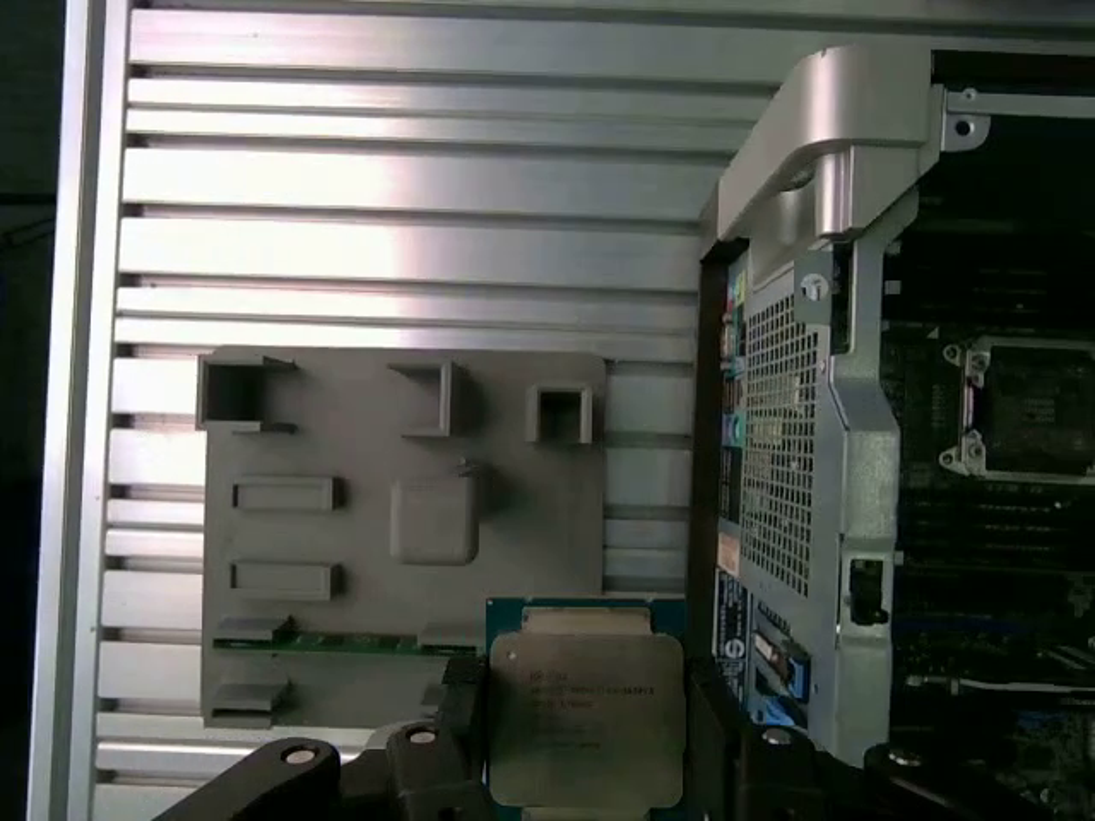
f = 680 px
Q: When the narrow green strip is dragged toward the photo's centre, which side of it leads, left or right?
A: Right
Q: If a marble started at the narrow green strip and rolled straight toward the right edge of the photo, would it cross the photo's centre line?
A: Yes
Q: Tap the cpu on its left side, camera view. Does the cpu end up closer or farther, relative to the grey fixture block at (402, 513)?
A: Farther
Q: If a text caption were centered exactly between the cpu and the grey fixture block at (402, 513), on which side of the caption would the cpu be: left or right?
A: Right
